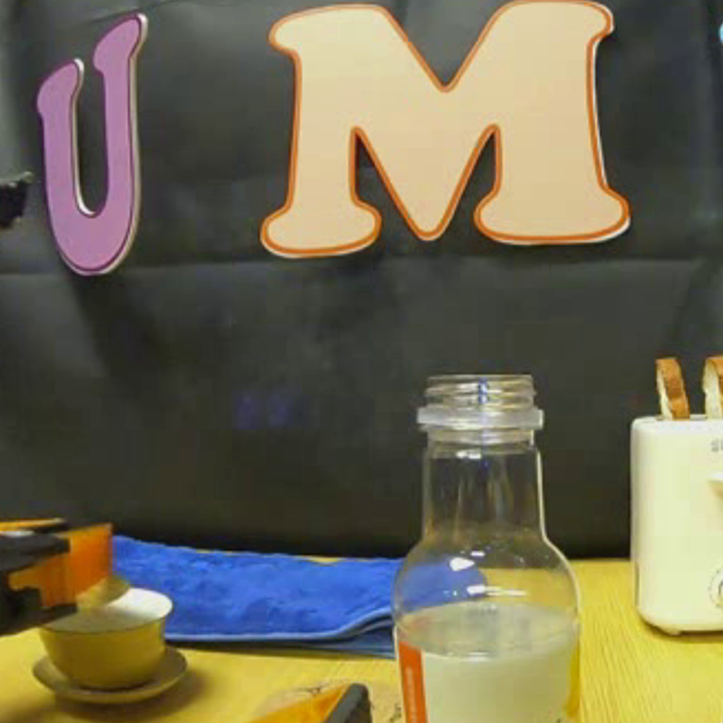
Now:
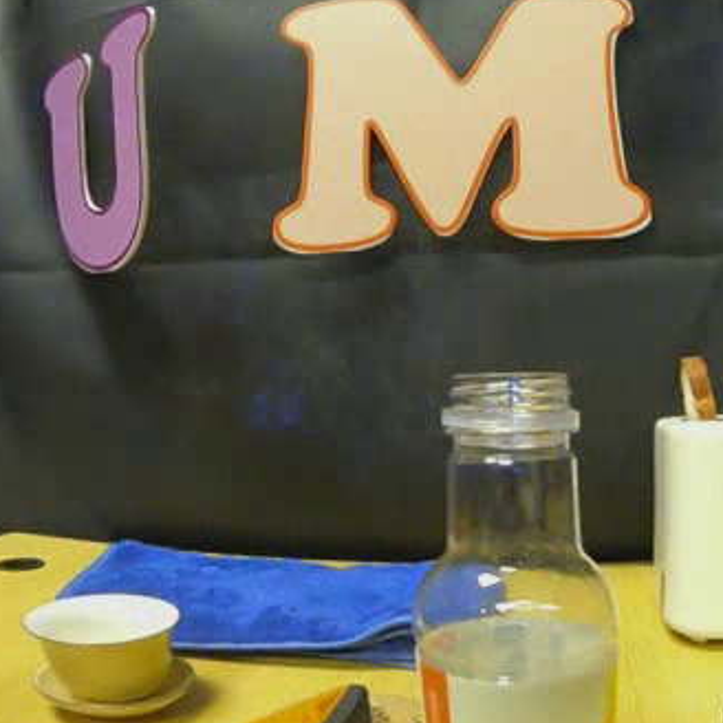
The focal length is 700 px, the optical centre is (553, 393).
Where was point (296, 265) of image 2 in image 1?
[284, 268]
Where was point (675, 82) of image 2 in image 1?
[655, 89]
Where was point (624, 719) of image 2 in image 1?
[591, 700]
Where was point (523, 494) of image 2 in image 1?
[491, 487]
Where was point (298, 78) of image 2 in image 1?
[286, 84]
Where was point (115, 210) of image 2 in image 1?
[107, 214]
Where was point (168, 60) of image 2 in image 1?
[159, 66]
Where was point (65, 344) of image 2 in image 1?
[57, 346]
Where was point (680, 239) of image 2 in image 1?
[657, 243]
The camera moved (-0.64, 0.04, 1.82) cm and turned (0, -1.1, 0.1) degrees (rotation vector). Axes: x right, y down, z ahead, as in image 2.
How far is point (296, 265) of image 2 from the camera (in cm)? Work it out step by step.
Same point in image 1: (284, 268)
Lens distortion: too large to triangulate
Estimated depth: about 65.4 cm
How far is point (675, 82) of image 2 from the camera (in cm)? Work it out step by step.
Same point in image 1: (655, 89)
Lens distortion: too large to triangulate
Estimated depth: about 64.5 cm
